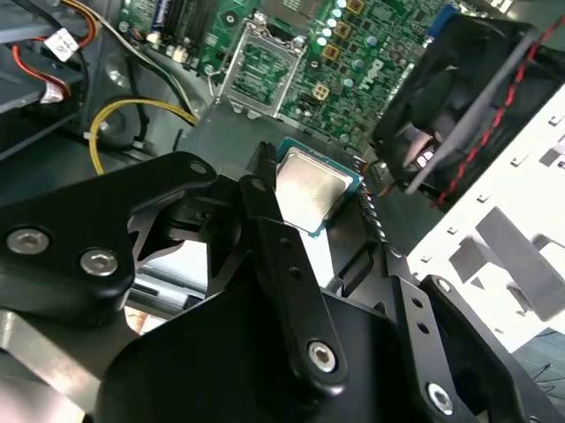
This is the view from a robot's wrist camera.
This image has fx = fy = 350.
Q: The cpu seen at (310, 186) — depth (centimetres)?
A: ~14.8 cm
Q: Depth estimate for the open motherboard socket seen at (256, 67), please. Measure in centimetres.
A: ~29.0 cm
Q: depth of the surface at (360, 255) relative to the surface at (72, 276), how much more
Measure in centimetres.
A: ~6.8 cm
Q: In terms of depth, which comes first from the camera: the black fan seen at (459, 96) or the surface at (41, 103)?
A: The black fan seen at (459, 96)
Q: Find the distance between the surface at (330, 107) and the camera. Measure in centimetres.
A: ~30.6 cm
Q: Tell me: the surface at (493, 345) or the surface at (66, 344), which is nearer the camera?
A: The surface at (66, 344)
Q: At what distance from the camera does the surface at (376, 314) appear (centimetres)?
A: ~9.0 cm
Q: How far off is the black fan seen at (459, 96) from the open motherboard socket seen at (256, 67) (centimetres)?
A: ~16.6 cm
